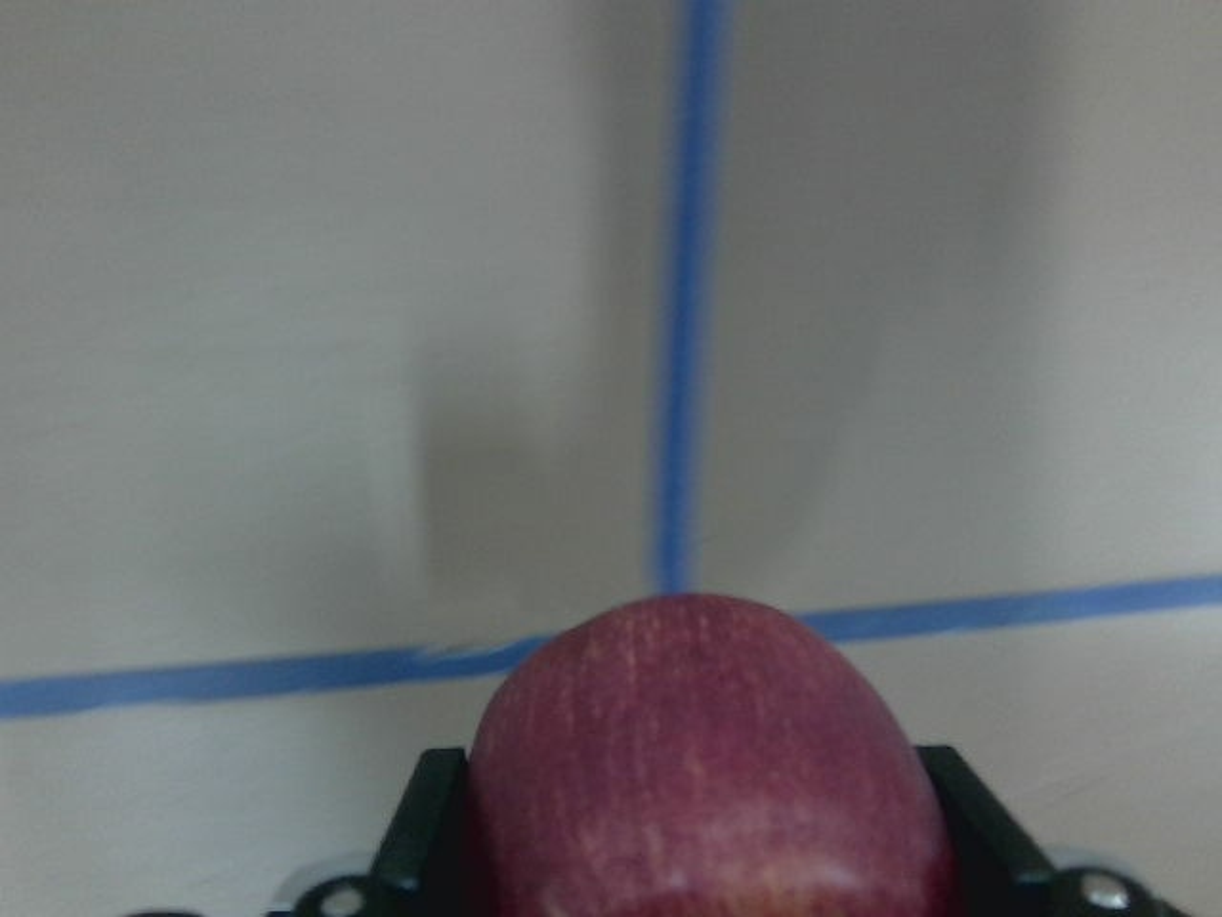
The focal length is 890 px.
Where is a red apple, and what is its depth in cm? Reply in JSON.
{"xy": [684, 759], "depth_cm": 11.3}
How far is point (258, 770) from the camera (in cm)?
23.4
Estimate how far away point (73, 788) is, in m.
0.226
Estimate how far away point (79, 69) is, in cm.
19.0
